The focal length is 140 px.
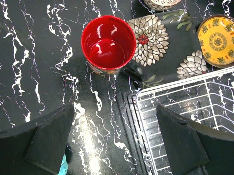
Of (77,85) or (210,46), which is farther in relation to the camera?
(210,46)

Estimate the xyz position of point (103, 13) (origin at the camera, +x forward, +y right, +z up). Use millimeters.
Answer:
(380, -37, 204)

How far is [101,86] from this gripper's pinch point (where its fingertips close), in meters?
0.226

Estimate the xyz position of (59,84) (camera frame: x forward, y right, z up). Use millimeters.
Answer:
(360, -147, 12)

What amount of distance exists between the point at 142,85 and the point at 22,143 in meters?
0.308

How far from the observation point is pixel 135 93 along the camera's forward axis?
37.9 cm

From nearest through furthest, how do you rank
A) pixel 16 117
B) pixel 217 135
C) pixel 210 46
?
pixel 217 135, pixel 16 117, pixel 210 46

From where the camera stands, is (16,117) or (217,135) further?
(16,117)

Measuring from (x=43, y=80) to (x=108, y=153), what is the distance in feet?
0.812

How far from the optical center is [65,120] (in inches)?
4.81

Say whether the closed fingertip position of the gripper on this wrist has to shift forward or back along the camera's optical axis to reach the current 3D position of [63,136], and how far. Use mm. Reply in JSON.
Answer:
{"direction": "back", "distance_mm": 31}

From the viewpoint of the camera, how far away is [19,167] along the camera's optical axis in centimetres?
6.7

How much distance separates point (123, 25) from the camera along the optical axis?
277 millimetres

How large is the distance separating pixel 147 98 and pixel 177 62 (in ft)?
0.431

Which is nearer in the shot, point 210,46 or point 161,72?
point 161,72

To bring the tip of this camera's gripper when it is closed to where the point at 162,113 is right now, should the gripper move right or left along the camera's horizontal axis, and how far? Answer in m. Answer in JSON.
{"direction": "right", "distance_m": 0.043}

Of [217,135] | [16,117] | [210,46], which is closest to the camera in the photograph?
[217,135]

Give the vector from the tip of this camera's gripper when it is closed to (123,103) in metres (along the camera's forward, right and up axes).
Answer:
(0.225, 0.016, -0.020)

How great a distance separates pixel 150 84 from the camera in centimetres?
36.4

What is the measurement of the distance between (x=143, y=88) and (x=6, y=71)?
1.123 ft

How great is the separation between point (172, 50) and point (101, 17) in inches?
8.66

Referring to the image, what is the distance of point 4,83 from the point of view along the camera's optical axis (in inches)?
13.66

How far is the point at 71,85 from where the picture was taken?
363mm

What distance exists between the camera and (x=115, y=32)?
0.311m

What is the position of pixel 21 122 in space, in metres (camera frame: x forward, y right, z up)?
(0.347, -0.236, -0.083)

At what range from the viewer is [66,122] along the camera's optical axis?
4.90 inches

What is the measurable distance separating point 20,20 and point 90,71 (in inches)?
8.58
